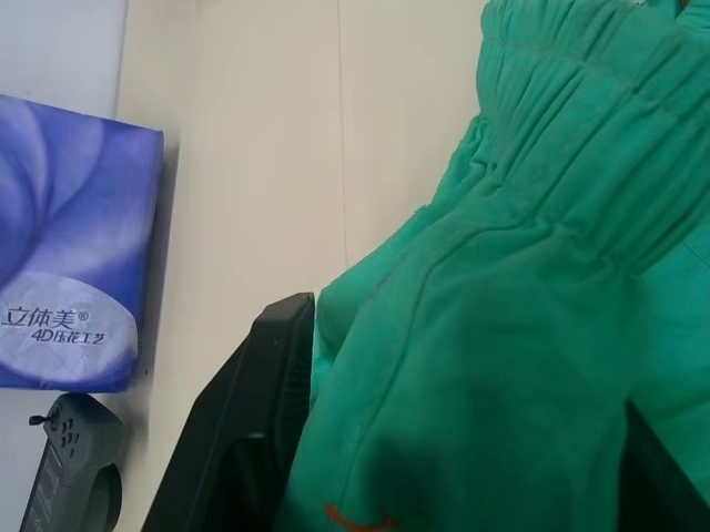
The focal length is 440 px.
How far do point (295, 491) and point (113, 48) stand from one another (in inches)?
26.64

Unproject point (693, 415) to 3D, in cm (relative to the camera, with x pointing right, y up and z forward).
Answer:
(6.9, -3.0, 8.9)

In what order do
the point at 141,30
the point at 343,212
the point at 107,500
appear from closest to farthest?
the point at 343,212, the point at 107,500, the point at 141,30

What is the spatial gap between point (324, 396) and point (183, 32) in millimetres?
512

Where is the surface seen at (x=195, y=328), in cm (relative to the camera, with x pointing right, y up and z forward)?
(-13.5, -5.1, 36.7)

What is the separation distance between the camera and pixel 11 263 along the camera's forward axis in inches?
13.28

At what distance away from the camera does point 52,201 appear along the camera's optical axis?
1.162 ft

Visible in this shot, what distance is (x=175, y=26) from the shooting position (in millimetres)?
480

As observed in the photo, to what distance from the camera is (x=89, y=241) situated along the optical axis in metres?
0.362

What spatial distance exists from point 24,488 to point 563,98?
1.783ft

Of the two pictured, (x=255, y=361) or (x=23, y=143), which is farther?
(x=23, y=143)

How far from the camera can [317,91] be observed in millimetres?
310

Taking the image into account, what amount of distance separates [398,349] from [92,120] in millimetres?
412

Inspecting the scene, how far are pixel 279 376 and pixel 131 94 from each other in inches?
22.76

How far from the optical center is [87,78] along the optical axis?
1.769ft

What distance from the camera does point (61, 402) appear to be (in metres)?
0.380

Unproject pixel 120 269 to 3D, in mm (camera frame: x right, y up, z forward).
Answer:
(-202, -2, 371)

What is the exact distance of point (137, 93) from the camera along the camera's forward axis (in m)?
0.517

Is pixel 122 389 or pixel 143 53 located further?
pixel 143 53

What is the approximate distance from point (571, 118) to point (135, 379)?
0.443 m

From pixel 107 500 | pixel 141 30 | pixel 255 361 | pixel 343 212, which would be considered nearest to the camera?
pixel 255 361

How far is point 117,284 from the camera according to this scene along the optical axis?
0.369 m

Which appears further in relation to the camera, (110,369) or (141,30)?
(141,30)
